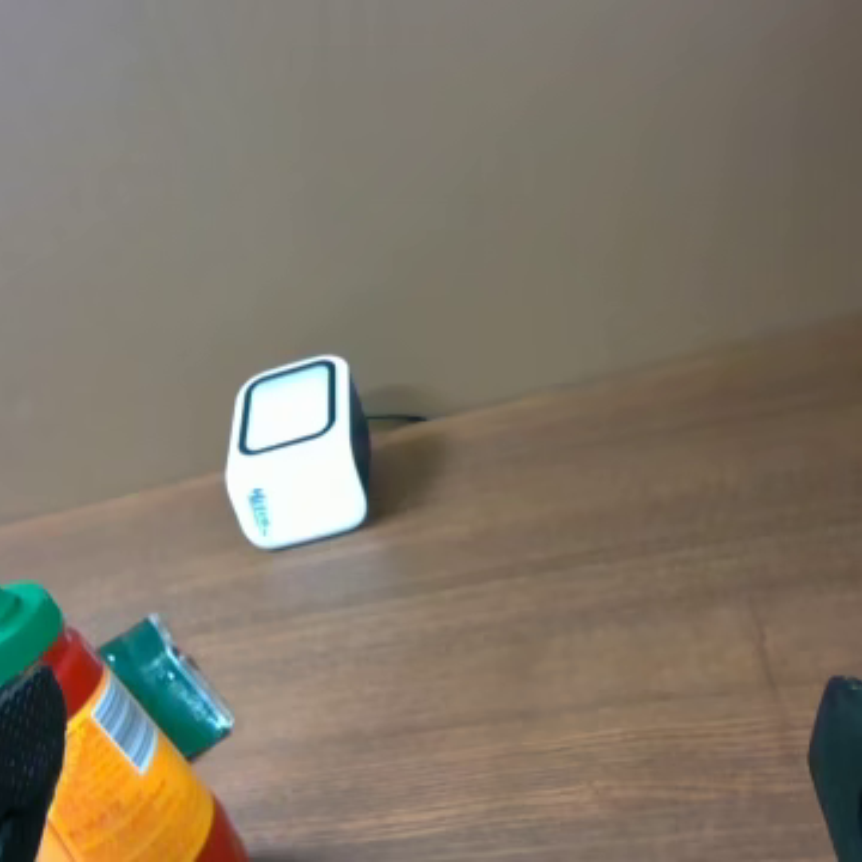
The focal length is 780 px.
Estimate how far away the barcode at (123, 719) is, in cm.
26.3
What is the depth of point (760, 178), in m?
0.537
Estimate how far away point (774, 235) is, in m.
0.554
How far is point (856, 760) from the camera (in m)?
0.085
